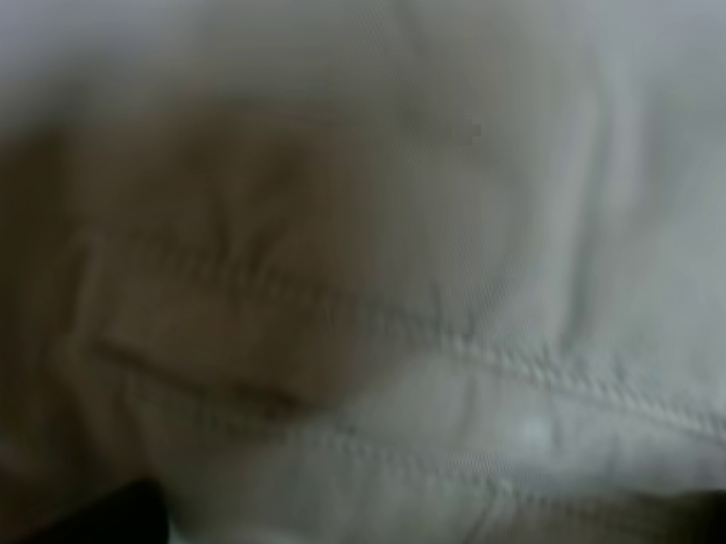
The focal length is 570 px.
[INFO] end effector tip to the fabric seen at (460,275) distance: 0.041 m.
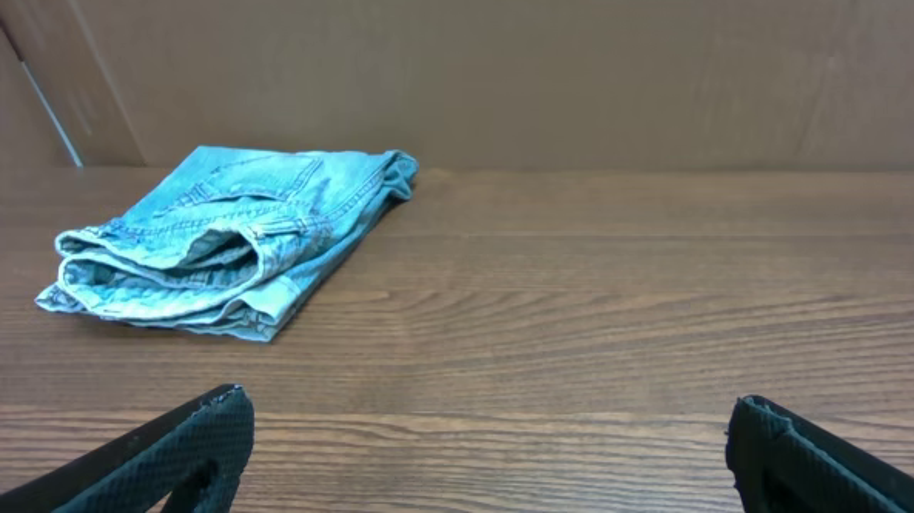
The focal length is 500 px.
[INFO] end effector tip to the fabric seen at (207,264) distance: 0.338 m.
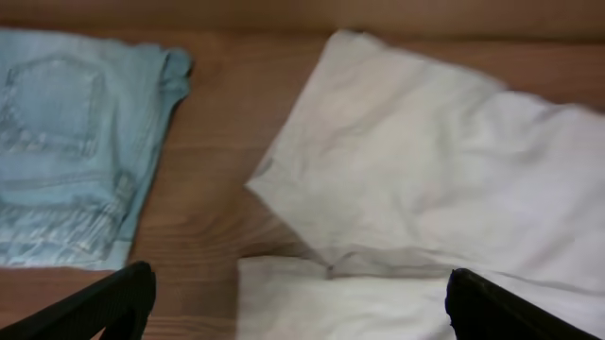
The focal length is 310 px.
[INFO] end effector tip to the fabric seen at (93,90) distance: 0.382 m.
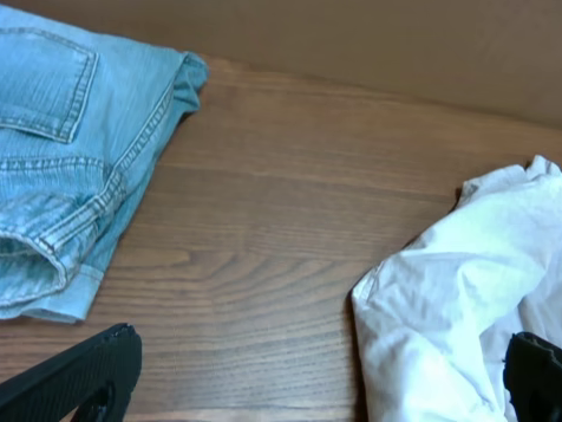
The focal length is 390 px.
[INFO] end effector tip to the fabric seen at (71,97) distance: 0.328 m.
